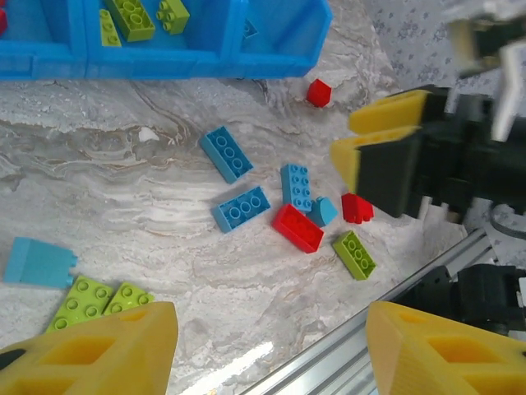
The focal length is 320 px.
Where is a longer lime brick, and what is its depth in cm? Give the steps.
Position in the image: (357, 259)
Opposite edges: (340, 236), (368, 276)
Apparent size = sqrt((368 - 340)**2 + (276 - 236)**2) = 49 px
Actual size ~ 7.0 cm
Distance from the camera = focal length * actual size / apparent size = 320 * 7.0 / 49 = 45.7 cm
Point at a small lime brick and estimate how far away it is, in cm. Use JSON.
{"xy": [128, 296], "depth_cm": 28.1}
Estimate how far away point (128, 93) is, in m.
0.361
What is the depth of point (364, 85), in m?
0.628
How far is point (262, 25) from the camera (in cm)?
51.2
